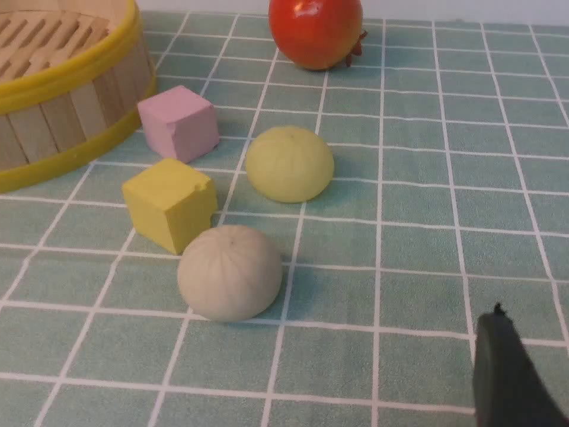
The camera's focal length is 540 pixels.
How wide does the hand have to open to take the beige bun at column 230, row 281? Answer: 5.2 centimetres
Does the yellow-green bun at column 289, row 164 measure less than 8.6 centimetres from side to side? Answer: yep
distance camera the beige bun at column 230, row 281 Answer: 25.6 centimetres
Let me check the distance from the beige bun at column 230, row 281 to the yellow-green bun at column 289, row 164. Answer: 9.6 centimetres
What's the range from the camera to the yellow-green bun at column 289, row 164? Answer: 32.5 centimetres
